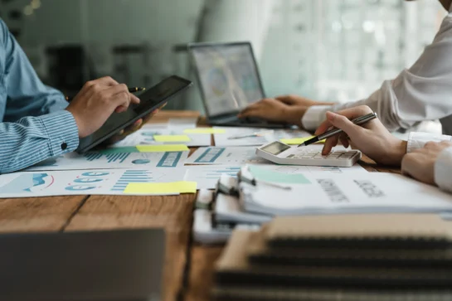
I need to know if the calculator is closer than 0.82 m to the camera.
No.
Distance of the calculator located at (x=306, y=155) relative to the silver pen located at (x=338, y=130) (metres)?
0.06 m.
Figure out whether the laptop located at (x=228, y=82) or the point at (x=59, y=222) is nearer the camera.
The point at (x=59, y=222).
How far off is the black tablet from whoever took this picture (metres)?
1.33 m.
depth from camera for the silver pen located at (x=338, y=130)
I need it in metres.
1.15 m.
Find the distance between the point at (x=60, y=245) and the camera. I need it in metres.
0.79 m.
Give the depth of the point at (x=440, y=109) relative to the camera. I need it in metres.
1.32 m.
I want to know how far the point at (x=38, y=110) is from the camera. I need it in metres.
1.49 m.
